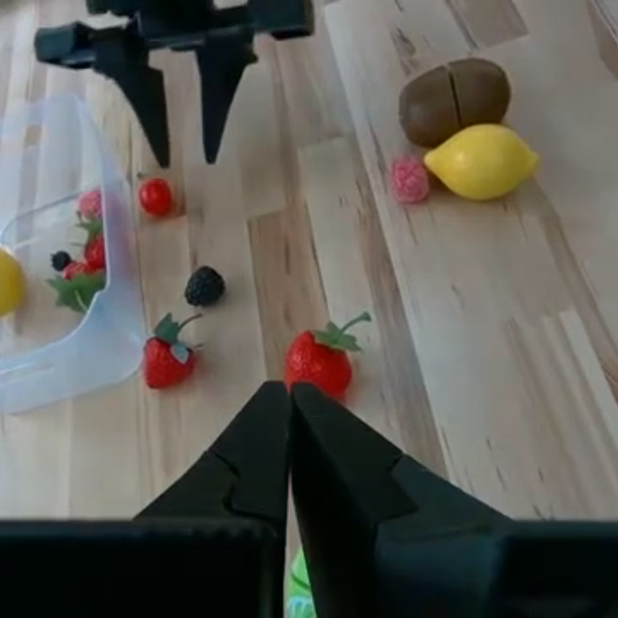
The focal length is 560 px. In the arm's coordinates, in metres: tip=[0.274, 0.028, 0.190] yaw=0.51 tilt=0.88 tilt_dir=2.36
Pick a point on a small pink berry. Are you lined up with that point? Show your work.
Small pink berry: pixel (407, 169)
Where the gripper would land, going straight down: (391, 527)
Error right in the picture ≈ 0.035 m
Error up in the picture ≈ 0.204 m
Picture right, in the arm's axes = (cos(yaw), sin(yaw)) = (cos(0.51), sin(0.51)) = (0.873, 0.488)
Picture up, in the arm's axes = (-sin(yaw), cos(yaw)) = (-0.488, 0.873)
Move = error right * picture right + error up * picture up = 0.035 * (0.873, 0.488) + 0.204 * (-0.488, 0.873) = (-0.069, 0.195) m
Goal = tip + move = (0.274, 0.028) + (-0.069, 0.195) = (0.205, 0.223) m
Length of the move = sqrt((-0.069)^2 + 0.195^2) = 0.207 m
Lined up (within 0.02 m)? 0.207 >= 0.02, so no
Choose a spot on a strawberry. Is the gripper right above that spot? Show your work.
Strawberry: pixel (316, 363)
Where the gripper would land, going straight down: (391, 527)
Error right in the picture ≈ -0.028 m
Error up in the picture ≈ 0.080 m
Picture right, in the arm's axes = (cos(yaw), sin(yaw)) = (cos(0.51), sin(0.51)) = (0.873, 0.488)
Picture up, in the arm's axes = (-sin(yaw), cos(yaw)) = (-0.488, 0.873)
Move = error right * picture right + error up * picture up = -0.028 * (0.873, 0.488) + 0.080 * (-0.488, 0.873) = (-0.063, 0.056) m
Goal = tip + move = (0.274, 0.028) + (-0.063, 0.056) = (0.211, 0.084) m
Length of the move = sqrt((-0.063)^2 + 0.056^2) = 0.084 m
Lined up (within 0.02 m)? 0.084 >= 0.02, so no
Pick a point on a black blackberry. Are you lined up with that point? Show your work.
Black blackberry: pixel (205, 289)
Where the gripper would land, going straight down: (391, 527)
Error right in the picture ≈ -0.097 m
Error up in the picture ≈ 0.142 m
Picture right, in the arm's axes = (cos(yaw), sin(yaw)) = (cos(0.51), sin(0.51)) = (0.873, 0.488)
Picture up, in the arm's axes = (-sin(yaw), cos(yaw)) = (-0.488, 0.873)
Move = error right * picture right + error up * picture up = -0.097 * (0.873, 0.488) + 0.142 * (-0.488, 0.873) = (-0.154, 0.077) m
Goal = tip + move = (0.274, 0.028) + (-0.154, 0.077) = (0.120, 0.105) m
Length of the move = sqrt((-0.154)^2 + 0.077^2) = 0.172 m
Lined up (within 0.02 m)? 0.172 >= 0.02, so no
